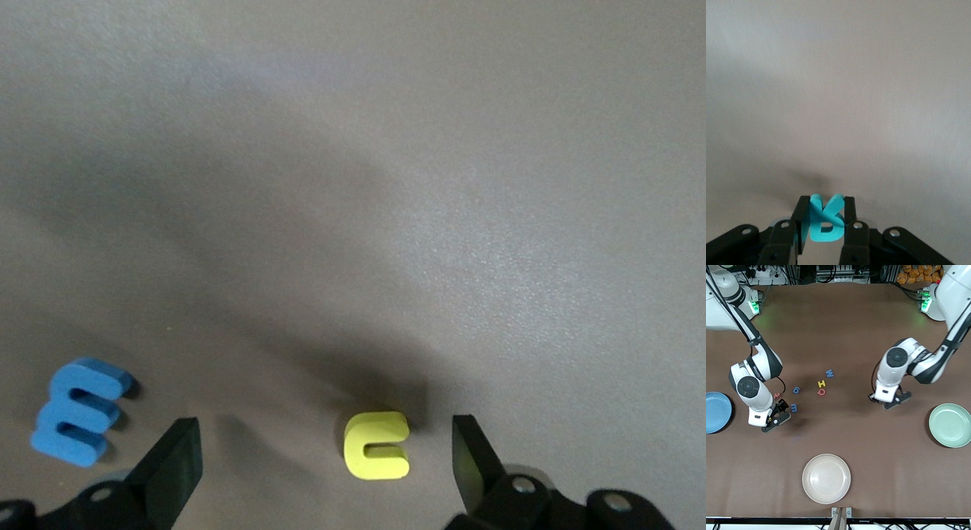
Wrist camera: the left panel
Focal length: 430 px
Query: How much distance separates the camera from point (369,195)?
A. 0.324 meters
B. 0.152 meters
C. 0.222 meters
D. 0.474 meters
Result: B.
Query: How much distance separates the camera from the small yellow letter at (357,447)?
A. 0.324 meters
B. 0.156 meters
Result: B.
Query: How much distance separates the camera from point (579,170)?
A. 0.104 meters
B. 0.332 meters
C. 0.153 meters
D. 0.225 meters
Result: C.
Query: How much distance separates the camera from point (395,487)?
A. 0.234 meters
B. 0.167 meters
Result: B.
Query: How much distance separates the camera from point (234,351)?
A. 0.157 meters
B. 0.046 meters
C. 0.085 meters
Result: A.
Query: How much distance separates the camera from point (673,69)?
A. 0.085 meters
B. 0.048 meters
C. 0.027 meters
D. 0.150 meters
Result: D.
